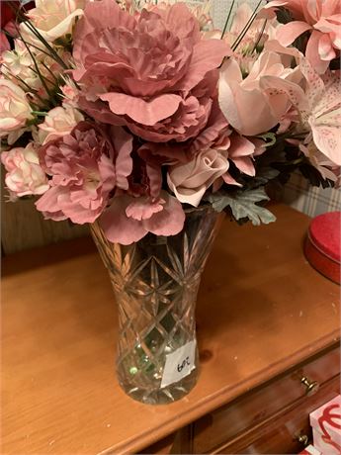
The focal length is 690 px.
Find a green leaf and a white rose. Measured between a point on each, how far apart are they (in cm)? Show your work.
Green leaf: pixel (244, 205), depth ≈ 73.8 cm
White rose: pixel (197, 176), depth ≈ 71.8 cm
Difference in the image plane ≈ 5.9 cm
Depth difference = 73.8 - 71.8 = 2.0 cm
Total distance = √(difference in the image plane² + depth difference²) = √(5.9² + 2.0²) = 6.2 cm
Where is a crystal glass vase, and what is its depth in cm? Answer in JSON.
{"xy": [158, 307], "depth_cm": 87.6}
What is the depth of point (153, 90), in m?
0.675
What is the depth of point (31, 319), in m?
1.075
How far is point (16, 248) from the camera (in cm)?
125.0
